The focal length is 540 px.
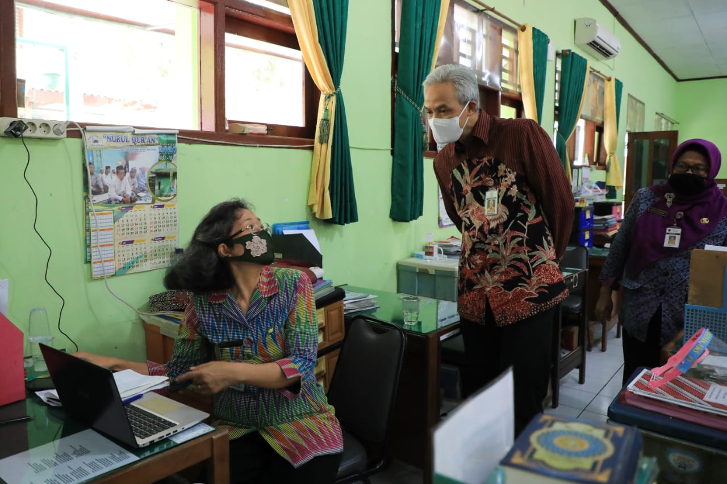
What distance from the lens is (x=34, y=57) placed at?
6.19ft

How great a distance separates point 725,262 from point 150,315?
1948 millimetres

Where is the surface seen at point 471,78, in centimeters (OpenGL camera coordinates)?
(36, 55, -182)

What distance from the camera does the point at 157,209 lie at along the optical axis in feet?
7.04

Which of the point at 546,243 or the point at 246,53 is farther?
the point at 246,53

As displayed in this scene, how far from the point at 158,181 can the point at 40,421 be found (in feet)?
3.46

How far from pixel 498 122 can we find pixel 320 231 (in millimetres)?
1295

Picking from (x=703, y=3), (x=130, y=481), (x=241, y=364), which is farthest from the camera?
(x=703, y=3)

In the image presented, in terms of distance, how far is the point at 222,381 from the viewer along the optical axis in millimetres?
1336

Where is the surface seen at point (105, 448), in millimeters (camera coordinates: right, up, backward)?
(-554, -444, -1158)

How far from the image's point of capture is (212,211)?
5.28 feet

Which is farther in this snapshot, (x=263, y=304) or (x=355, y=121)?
(x=355, y=121)

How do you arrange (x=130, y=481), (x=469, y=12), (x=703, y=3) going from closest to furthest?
(x=130, y=481) < (x=469, y=12) < (x=703, y=3)

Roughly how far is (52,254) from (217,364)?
926 millimetres

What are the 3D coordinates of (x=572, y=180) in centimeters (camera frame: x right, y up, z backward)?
(238, 70, -612)

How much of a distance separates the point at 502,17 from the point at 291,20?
2.34 meters

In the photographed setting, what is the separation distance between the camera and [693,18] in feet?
22.8

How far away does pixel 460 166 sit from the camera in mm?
1911

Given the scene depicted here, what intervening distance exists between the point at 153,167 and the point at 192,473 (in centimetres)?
114

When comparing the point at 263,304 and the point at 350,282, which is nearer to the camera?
the point at 263,304

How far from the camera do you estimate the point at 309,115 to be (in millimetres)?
2922

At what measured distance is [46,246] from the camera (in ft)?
6.08

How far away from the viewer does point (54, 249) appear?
6.15 ft
